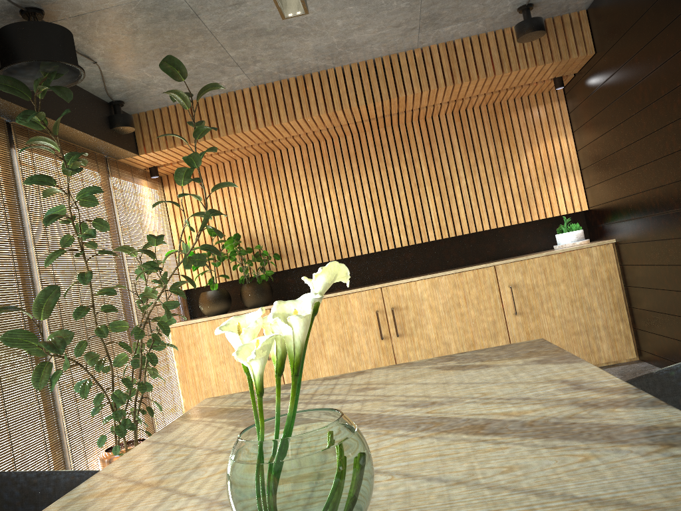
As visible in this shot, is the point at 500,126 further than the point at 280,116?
Yes

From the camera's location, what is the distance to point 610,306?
6.10 meters

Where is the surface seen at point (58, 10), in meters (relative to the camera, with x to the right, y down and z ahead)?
(-1.84, -1.60, 3.85)

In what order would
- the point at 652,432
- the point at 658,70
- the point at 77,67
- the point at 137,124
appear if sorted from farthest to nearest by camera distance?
1. the point at 137,124
2. the point at 658,70
3. the point at 77,67
4. the point at 652,432

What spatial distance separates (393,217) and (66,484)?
501 cm

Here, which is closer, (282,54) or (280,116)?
(282,54)

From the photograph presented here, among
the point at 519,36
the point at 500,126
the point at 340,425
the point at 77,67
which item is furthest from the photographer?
the point at 500,126

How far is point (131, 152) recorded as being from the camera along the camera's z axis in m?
5.94

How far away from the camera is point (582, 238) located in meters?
6.49

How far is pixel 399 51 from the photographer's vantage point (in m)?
5.80

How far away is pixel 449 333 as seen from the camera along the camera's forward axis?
6261mm

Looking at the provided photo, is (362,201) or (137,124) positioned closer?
(137,124)

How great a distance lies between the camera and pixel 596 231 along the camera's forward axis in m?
6.62

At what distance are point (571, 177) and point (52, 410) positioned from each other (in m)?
5.70

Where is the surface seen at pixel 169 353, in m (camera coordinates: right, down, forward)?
(-1.88, 1.08, 6.48)

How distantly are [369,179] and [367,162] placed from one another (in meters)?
0.21

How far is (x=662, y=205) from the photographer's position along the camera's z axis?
16.1 feet

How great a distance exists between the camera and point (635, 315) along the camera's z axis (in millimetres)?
5960

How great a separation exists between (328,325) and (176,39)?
324 cm

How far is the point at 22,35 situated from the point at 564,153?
551 centimetres

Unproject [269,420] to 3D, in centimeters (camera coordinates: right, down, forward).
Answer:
(-15, 36, 127)

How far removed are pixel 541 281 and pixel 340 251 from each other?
90.4 inches

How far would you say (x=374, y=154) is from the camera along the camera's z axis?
698 centimetres
